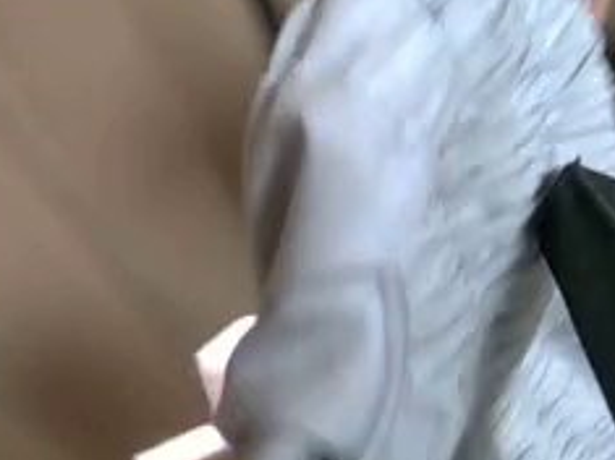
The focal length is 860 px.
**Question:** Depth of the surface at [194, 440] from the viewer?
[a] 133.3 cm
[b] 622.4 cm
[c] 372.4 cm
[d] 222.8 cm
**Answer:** a

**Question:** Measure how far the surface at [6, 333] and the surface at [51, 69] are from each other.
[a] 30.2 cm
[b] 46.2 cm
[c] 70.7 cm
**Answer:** a

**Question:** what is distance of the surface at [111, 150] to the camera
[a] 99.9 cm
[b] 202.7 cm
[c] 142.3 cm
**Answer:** a

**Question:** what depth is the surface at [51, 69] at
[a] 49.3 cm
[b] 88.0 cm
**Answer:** b

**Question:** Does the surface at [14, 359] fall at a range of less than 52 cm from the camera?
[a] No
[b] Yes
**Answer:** a

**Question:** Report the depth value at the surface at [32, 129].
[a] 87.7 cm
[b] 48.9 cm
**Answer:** a

